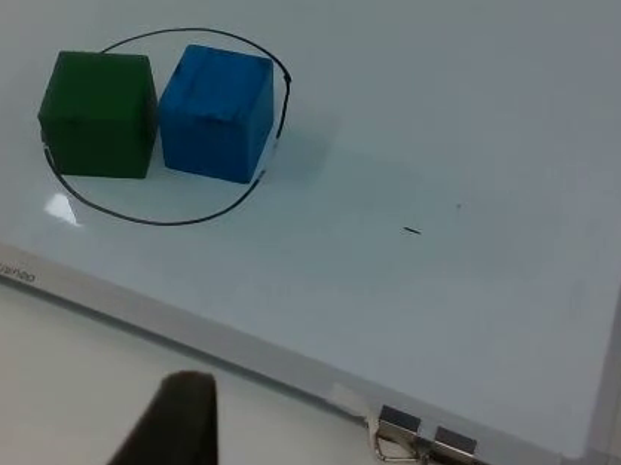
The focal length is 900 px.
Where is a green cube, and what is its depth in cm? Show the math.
Pixel: (100, 103)
Endpoints: (95, 176), (101, 56)
Size in the image = sqrt((101 - 95)**2 + (176 - 56)**2) = 120 px
Real size ~ 6.6 cm
Depth = focal length * real size / size in the image = 900 * 6.6 / 120 = 49.5 cm
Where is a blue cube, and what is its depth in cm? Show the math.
Pixel: (216, 107)
Endpoints: (204, 174), (228, 51)
Size in the image = sqrt((228 - 204)**2 + (174 - 51)**2) = 125 px
Real size ~ 6.8 cm
Depth = focal length * real size / size in the image = 900 * 6.8 / 125 = 49.0 cm
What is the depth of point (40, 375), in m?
0.432
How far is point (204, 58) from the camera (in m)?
0.487
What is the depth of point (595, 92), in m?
0.534
